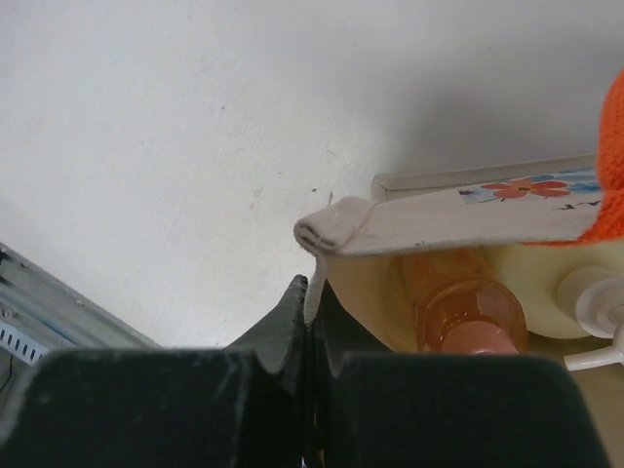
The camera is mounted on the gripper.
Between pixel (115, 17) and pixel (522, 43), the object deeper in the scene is pixel (115, 17).
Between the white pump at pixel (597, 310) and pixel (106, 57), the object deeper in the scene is pixel (106, 57).
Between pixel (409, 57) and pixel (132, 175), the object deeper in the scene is pixel (132, 175).
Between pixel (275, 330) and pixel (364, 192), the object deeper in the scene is pixel (364, 192).
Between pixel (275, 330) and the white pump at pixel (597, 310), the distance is 27 cm.
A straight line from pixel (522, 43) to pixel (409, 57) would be 8 cm long.
